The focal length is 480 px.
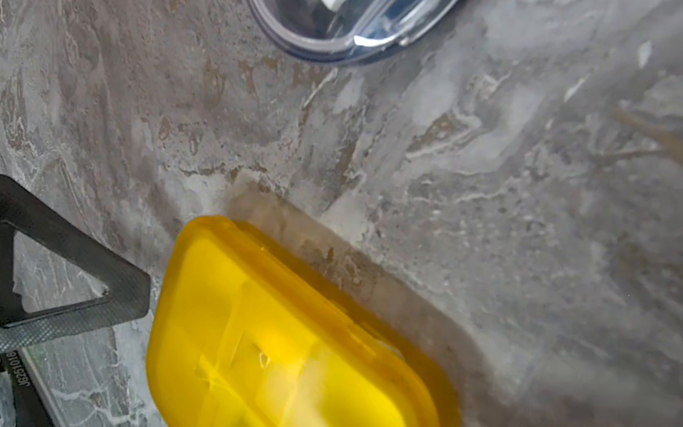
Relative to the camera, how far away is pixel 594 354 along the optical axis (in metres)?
0.101

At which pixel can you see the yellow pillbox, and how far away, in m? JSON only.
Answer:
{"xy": [295, 417], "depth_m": 0.120}

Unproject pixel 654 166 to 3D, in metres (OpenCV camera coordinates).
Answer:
(0.057, -0.008, 0.095)

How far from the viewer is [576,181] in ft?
0.336

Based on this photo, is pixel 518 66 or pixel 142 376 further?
pixel 142 376

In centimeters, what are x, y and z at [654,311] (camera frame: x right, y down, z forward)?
(5.8, 1.7, 9.6)

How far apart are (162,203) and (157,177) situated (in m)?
0.011

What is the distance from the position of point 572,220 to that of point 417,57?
0.167ft

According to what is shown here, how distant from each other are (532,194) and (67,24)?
243 mm

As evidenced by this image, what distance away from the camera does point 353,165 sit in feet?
0.441

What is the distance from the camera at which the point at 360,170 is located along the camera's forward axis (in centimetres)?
13.3

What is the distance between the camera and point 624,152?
9.7cm

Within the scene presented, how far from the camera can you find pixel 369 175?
0.432ft

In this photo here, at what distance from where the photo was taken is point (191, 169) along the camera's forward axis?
0.179m

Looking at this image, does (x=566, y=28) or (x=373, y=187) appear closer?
(x=566, y=28)

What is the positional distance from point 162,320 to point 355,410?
0.255 ft

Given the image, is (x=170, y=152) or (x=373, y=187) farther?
(x=170, y=152)

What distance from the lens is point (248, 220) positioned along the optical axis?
161 millimetres
